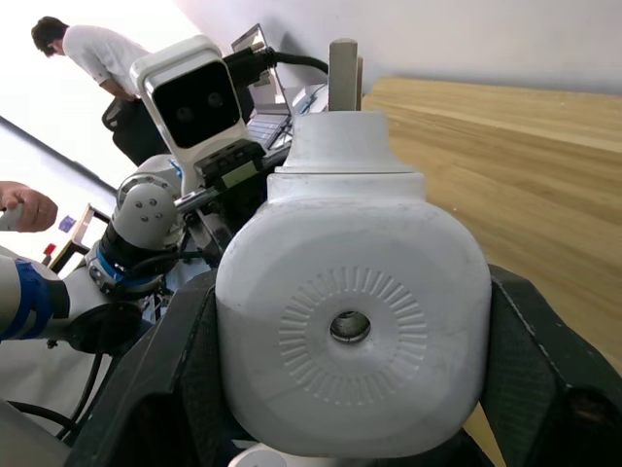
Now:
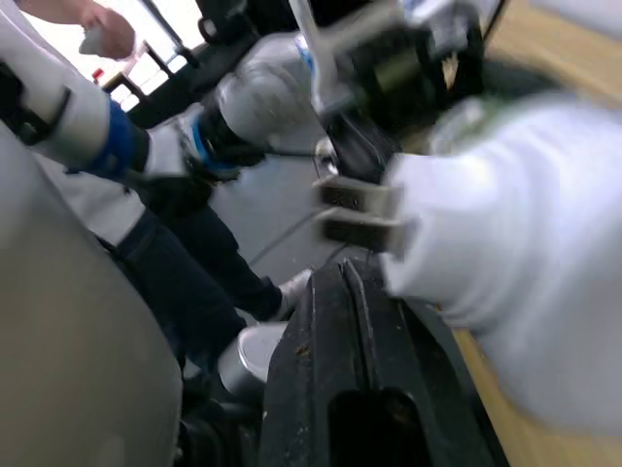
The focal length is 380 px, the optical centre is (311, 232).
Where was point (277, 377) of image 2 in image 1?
on the gripper
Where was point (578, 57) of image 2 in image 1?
[446, 102]
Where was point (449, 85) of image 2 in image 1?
hidden
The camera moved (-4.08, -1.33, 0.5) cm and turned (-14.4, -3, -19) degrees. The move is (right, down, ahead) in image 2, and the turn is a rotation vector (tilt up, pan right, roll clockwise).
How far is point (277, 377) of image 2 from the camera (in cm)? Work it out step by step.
In image 1: it moves with the camera, so can't triangulate
Depth ≈ 6.6 cm
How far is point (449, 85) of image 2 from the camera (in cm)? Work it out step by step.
In image 1: hidden, so can't triangulate
Depth ≈ 15.9 cm
